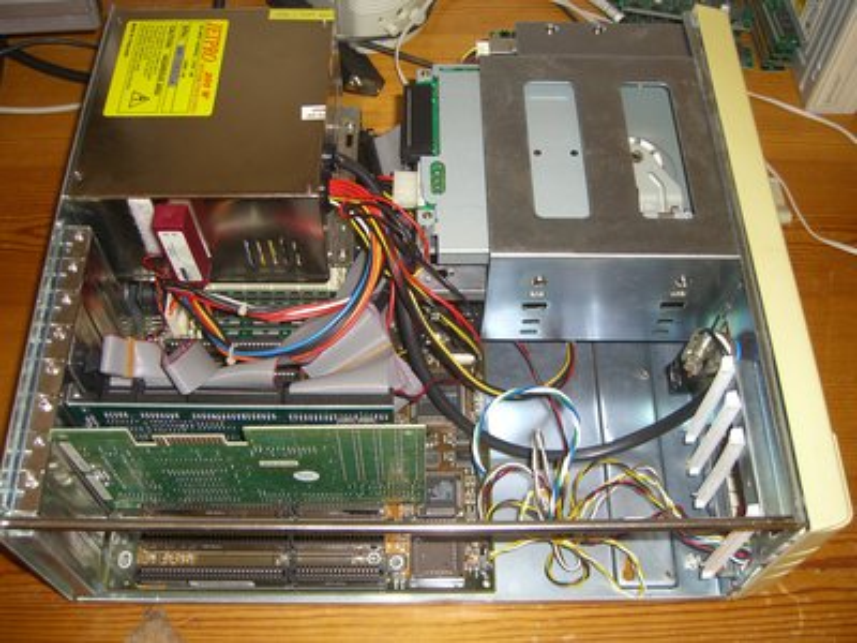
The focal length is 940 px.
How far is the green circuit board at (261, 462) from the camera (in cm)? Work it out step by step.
Edge pixels: (74, 472), (425, 465)
Physical span ≈ 18.6 cm
Span in the image = √((425 − 74)² + (472 − 465)²) = 351 px
Depth = focal length × physical span ÷ span in the image = 940 × 18.6 ÷ 351 = 49.8 cm
